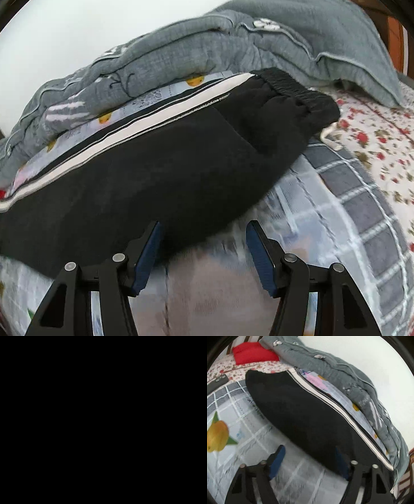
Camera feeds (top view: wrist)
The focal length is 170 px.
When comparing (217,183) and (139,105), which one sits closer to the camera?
(217,183)

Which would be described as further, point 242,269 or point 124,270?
point 242,269

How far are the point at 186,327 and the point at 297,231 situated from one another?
98mm

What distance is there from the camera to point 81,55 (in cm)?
47.7

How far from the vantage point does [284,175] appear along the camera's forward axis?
14.6 cm

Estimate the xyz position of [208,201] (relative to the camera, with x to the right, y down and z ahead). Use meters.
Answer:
(0.001, 0.024, 0.125)

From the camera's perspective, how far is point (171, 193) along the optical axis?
5.28 inches

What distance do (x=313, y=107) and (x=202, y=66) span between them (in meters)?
0.28

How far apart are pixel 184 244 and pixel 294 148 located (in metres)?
0.12

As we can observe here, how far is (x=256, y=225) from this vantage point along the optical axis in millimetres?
99

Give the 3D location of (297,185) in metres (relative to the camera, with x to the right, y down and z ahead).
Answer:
(0.077, 0.014, 0.134)

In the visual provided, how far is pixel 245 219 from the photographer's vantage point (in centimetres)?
12.3

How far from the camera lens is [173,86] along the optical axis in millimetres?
371

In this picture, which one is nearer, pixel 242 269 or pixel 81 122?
pixel 242 269

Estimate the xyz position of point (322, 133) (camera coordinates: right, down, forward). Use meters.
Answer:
(0.134, -0.042, 0.168)

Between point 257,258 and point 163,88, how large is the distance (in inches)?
15.86

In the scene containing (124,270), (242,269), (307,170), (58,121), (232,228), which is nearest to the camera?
(124,270)

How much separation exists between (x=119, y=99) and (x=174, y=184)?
1.121ft

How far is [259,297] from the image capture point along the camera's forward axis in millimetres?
80

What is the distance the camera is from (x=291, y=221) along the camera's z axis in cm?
11.2

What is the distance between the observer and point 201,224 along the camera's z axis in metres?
0.12

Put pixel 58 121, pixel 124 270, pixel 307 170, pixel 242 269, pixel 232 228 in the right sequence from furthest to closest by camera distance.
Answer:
pixel 58 121 > pixel 307 170 > pixel 232 228 > pixel 242 269 > pixel 124 270

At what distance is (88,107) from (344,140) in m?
0.51
